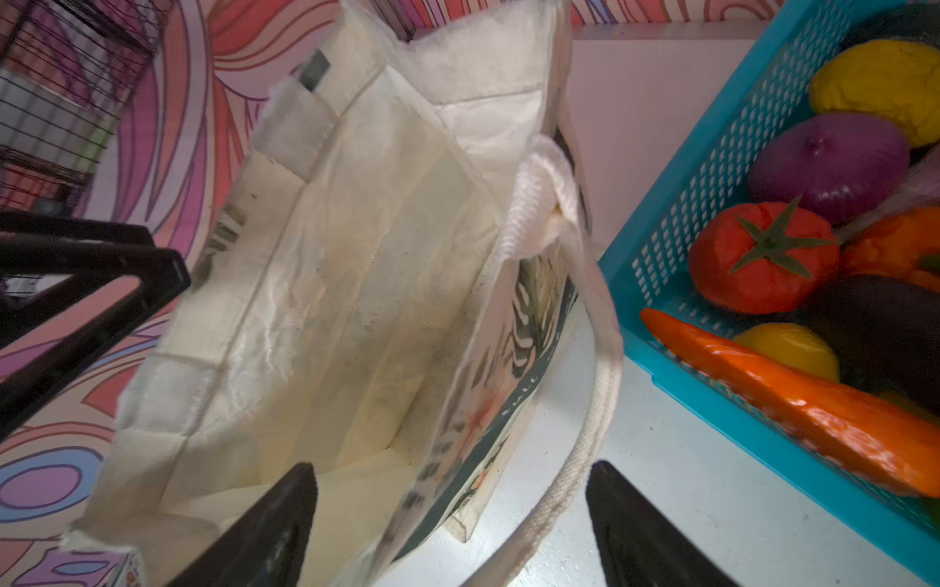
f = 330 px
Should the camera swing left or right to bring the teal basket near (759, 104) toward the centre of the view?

right

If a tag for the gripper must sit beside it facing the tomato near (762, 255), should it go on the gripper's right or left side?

right

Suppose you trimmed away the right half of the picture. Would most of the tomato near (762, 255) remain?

no

